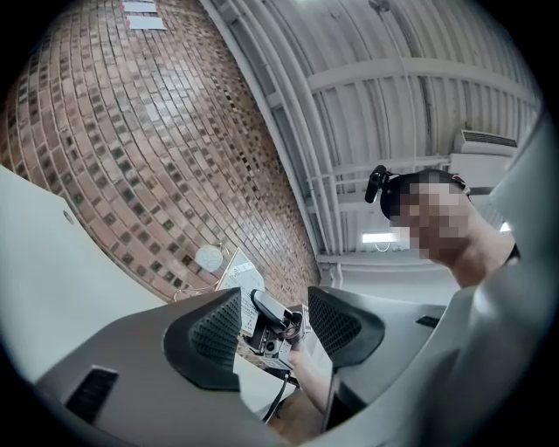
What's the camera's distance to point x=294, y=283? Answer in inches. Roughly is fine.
Roughly 69 in.
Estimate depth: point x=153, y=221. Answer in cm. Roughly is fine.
Roughly 47 cm.
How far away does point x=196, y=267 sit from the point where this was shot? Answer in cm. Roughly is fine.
That's 65 cm.
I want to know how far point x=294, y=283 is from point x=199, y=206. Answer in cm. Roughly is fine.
That's roughly 158 cm.
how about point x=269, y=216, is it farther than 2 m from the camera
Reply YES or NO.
NO.
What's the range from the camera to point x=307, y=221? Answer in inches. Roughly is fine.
Point x=307, y=221 sits about 85 in away.
